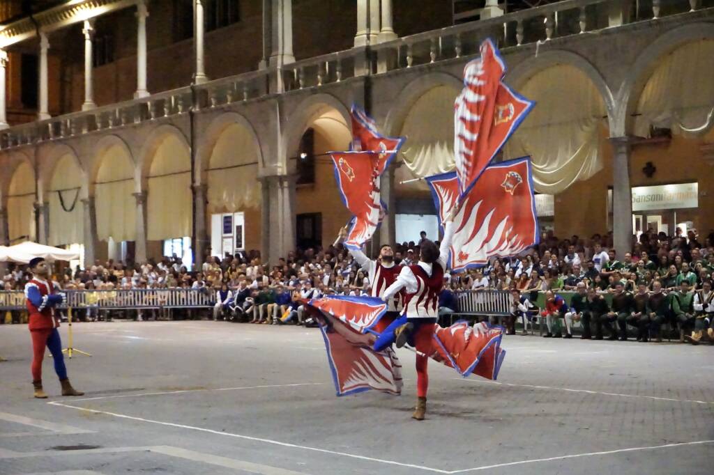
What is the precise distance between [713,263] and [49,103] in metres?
45.9

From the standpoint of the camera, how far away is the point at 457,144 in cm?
1281

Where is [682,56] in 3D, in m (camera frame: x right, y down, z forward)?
(7.86, -4.38, 27.34)

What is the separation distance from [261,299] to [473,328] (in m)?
22.6

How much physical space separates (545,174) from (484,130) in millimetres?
17753

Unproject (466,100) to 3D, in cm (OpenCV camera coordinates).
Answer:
(126, -158, 1310)

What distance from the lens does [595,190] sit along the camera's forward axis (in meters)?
36.3

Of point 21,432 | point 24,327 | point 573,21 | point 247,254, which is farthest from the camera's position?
point 247,254

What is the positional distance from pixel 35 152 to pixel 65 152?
2.97 metres

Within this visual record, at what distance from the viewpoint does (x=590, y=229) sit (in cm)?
3619

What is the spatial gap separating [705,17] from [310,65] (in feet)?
50.9

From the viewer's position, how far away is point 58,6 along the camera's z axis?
51812 mm

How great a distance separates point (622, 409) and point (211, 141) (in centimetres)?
3179

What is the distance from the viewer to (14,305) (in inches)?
1537

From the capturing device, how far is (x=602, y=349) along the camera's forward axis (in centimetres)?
2281

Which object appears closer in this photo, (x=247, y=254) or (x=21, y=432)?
(x=21, y=432)

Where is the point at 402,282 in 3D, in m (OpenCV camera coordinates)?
(0.51, 0.50, 12.73)

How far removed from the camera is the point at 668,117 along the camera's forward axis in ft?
91.3

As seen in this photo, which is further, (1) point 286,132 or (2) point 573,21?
(1) point 286,132

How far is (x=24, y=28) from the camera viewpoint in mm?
54969

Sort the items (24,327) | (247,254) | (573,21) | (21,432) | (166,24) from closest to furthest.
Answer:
1. (21,432)
2. (573,21)
3. (24,327)
4. (247,254)
5. (166,24)

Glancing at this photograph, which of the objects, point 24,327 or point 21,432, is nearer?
point 21,432

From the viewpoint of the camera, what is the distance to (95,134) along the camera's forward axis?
1955 inches
